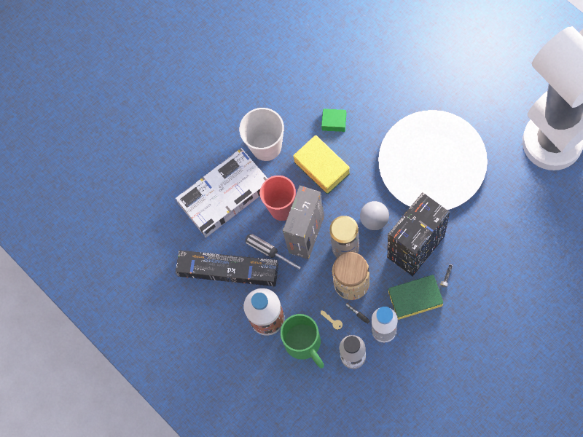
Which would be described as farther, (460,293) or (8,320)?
(8,320)

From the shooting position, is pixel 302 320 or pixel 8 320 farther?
pixel 8 320

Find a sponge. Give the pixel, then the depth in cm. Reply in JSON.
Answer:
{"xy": [415, 296], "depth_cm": 211.3}

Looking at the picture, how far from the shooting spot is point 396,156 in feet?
7.28

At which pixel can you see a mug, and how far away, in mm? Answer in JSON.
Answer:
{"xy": [302, 338], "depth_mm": 2128}

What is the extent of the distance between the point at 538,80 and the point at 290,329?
2.349 feet

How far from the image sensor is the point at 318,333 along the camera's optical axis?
2.05 m

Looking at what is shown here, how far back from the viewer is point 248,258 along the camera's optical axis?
2.15m

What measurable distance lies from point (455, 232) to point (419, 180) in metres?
0.13

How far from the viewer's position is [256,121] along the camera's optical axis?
2.21 metres

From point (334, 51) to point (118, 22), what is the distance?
468 mm

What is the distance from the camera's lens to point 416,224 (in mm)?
2011

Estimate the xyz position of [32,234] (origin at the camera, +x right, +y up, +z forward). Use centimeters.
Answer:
(-52.2, -3.2, 223.6)

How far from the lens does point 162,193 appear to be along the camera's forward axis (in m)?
2.24

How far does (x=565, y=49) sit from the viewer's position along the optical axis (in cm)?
178.3

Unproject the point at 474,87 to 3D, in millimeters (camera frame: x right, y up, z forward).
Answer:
(372, 268, 2260)

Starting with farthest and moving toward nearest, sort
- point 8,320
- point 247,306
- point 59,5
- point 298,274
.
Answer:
1. point 8,320
2. point 59,5
3. point 298,274
4. point 247,306

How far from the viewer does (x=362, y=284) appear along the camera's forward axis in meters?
2.06

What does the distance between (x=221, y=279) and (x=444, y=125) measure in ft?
1.78
